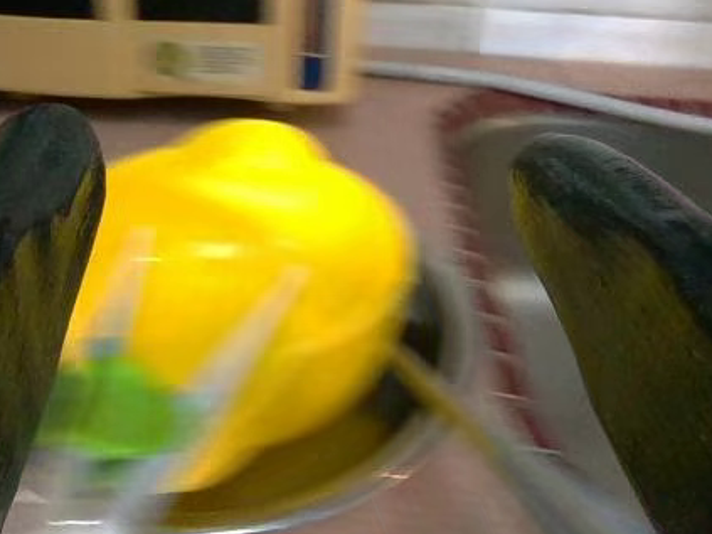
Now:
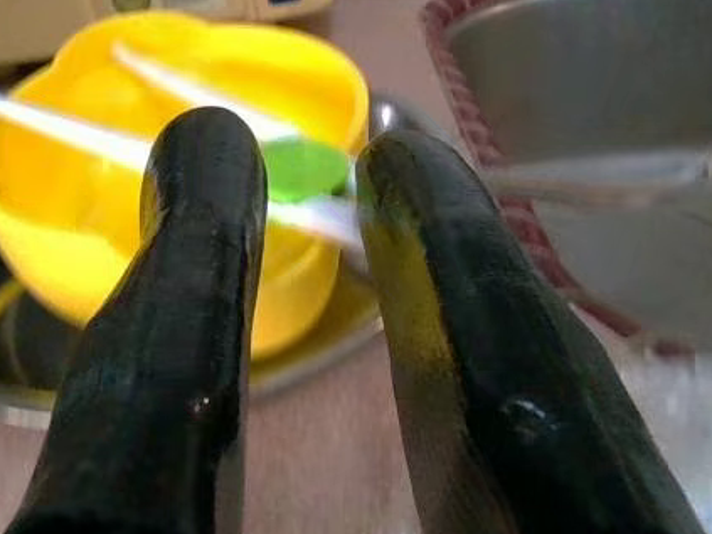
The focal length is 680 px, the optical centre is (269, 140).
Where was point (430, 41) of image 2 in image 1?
[440, 151]
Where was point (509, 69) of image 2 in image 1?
[502, 182]
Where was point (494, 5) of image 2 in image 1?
[500, 121]
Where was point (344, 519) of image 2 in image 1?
out of view
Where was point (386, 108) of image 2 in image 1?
hidden
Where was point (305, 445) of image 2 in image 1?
out of view
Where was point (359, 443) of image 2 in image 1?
out of view
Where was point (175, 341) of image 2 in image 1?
on the gripper
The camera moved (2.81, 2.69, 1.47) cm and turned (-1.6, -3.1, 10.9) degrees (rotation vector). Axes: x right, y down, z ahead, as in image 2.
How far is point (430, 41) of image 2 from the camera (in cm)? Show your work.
Match in image 1: (440, 151)
Lens distortion: small
Without the rotation = (440, 151) rotated by (1.6, 3.1, -10.9) degrees = (477, 96)
Disparity in y = 96 − 41 = 55 px
Pixels from centre = 96 − 140 = -44 px
Depth = (focal length × move down − pixels from centre × move ahead) / disparity = (680 × 2.69 − (-44) × 1.47) / 55 = (1829.2 − (-64.68)) / 55 = 1893.88 / 55 = 34.4 cm
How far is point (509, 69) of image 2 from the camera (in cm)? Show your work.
Match in image 1: (502, 182)
Lens distortion: small
Without the rotation = (502, 182) rotated by (1.6, 3.1, -10.9) degrees = (546, 115)
Disparity in y = 115 − 69 = 46 px
Pixels from centre = 115 − 140 = -25 px
Depth = (focal length × move down − pixels from centre × move ahead) / disparity = (680 × 2.69 − (-25) × 1.47) / 46 = (1829.2 − (-36.75)) / 46 = 1865.95 / 46 = 40.6 cm
